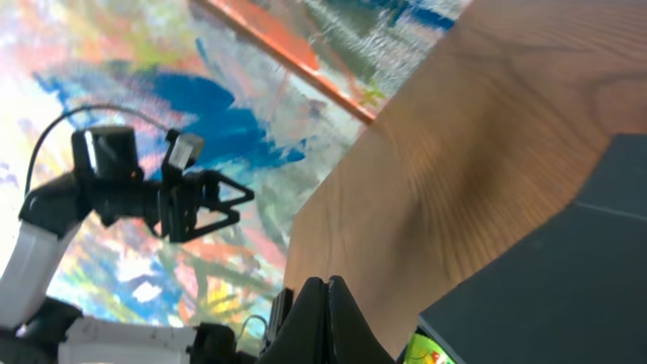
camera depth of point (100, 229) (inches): 51.2
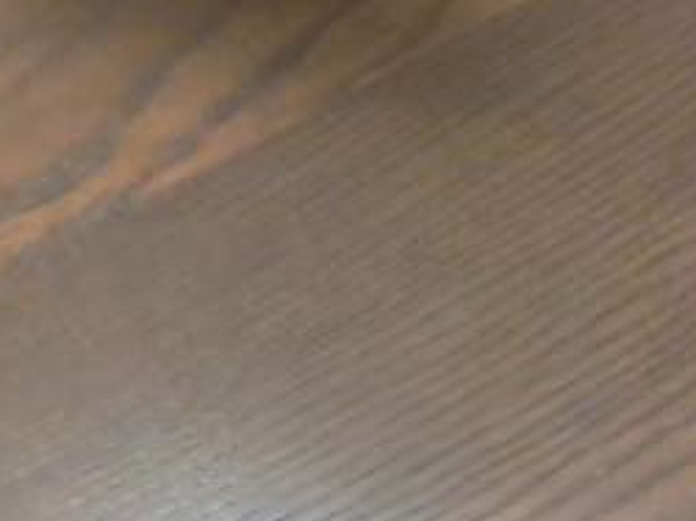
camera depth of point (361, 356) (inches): 10.9
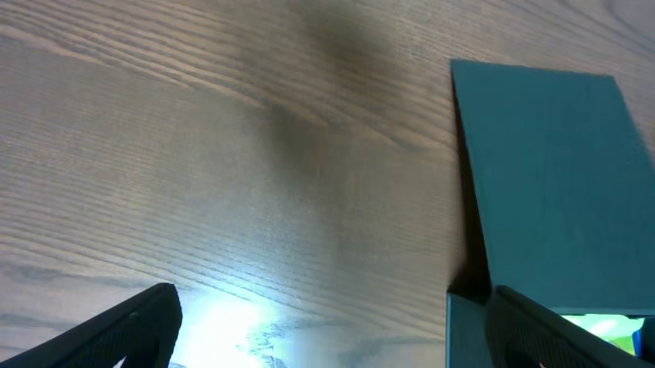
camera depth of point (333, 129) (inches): 13.3
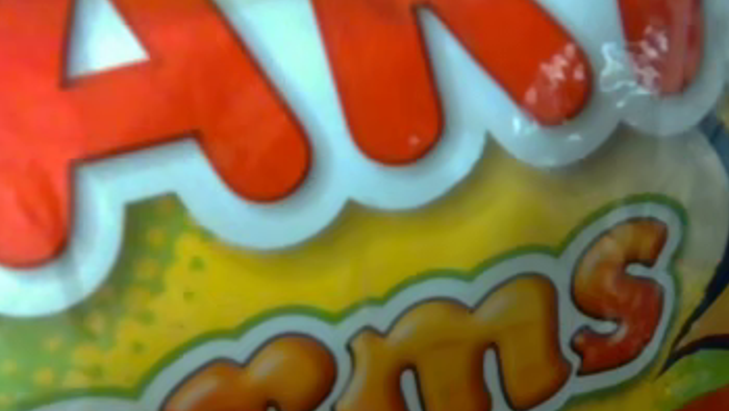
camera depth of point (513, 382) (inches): 2.3
